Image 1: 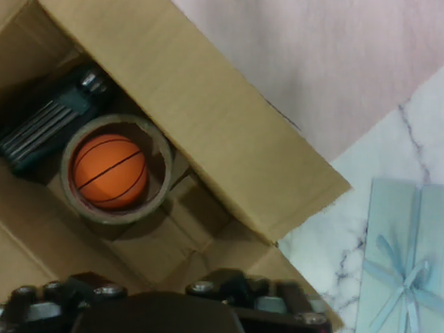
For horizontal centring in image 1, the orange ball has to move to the right.
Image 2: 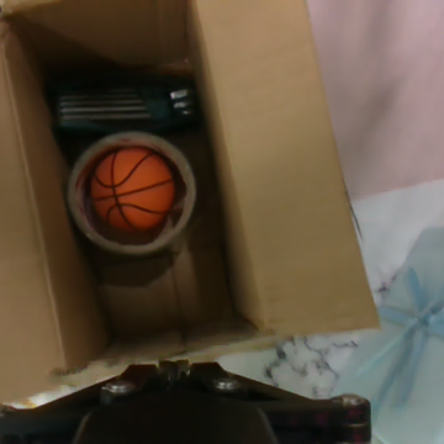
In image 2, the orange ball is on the left.
